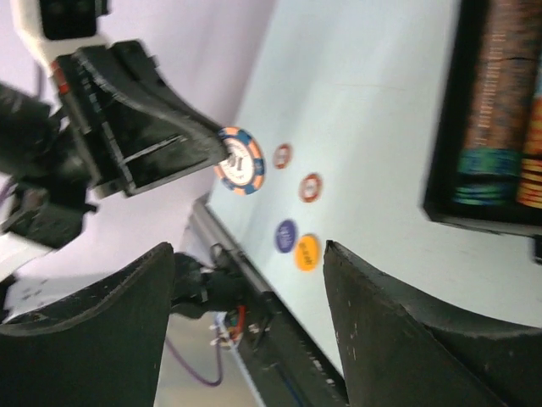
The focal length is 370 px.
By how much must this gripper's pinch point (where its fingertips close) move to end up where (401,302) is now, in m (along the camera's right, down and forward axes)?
(0.039, 0.005, -0.065)

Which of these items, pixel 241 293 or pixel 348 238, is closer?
pixel 348 238

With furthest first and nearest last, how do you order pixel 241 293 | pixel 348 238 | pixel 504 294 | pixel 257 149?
pixel 241 293 → pixel 348 238 → pixel 504 294 → pixel 257 149

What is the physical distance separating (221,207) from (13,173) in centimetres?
47.5

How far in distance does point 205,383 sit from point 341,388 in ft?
0.936

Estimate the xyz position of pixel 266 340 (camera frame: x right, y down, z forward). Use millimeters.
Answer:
(-8, 198, 526)

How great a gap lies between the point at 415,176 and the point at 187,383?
0.484 metres

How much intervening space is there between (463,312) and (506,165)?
23.6cm

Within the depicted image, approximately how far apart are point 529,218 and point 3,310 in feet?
1.808

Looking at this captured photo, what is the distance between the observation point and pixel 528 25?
0.274 metres

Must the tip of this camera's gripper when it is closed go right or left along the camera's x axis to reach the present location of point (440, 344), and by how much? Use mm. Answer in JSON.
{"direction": "right", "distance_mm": 36}

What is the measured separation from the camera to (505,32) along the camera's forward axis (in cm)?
28.5

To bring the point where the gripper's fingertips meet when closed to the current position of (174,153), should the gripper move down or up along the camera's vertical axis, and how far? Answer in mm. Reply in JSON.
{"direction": "up", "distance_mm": 49}

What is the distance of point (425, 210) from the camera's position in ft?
0.995

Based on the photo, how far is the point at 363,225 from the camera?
0.421 metres

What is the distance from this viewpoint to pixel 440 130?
30.6 centimetres

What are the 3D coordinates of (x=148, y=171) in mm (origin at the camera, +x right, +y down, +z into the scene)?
(-84, -22, 243)

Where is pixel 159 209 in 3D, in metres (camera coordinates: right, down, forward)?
(-0.258, 0.015, 0.827)

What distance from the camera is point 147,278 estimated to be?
0.339 ft

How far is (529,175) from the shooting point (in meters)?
0.253

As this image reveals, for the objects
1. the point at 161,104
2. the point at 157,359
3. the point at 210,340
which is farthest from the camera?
the point at 210,340

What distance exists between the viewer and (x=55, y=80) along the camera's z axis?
23.0 cm

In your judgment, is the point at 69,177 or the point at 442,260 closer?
the point at 69,177

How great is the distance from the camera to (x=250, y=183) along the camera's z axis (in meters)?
0.204

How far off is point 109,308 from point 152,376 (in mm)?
43

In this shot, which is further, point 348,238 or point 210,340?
point 210,340

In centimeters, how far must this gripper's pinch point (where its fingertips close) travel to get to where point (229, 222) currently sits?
55.9
